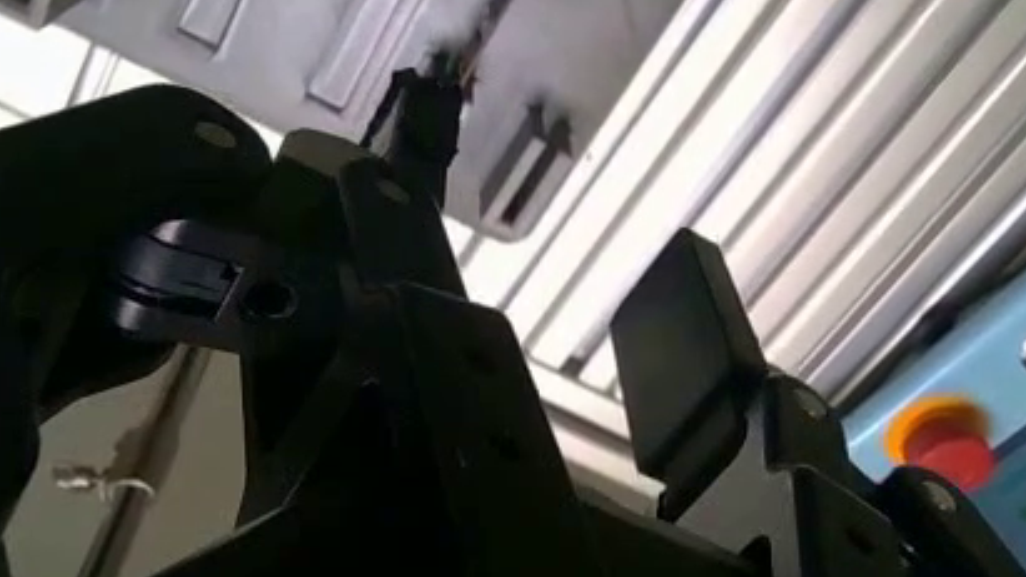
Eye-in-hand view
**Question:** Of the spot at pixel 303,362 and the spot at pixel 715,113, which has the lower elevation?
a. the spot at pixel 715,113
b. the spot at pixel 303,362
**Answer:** a

